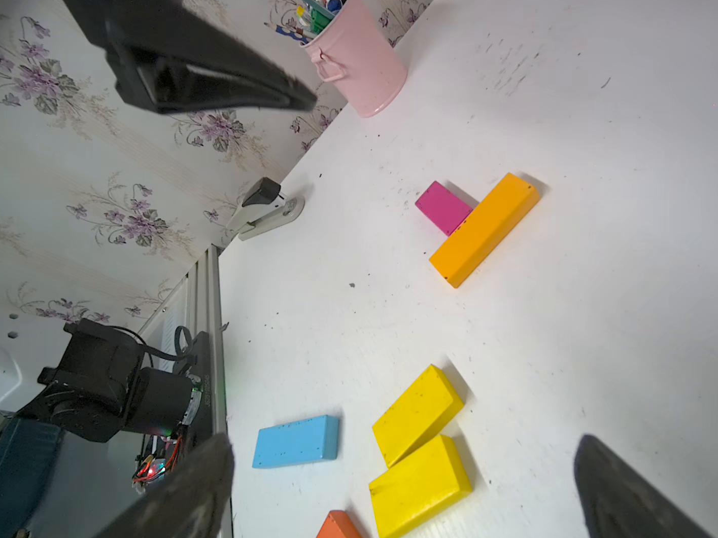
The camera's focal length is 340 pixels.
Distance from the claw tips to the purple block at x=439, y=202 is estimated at 22.9 cm.
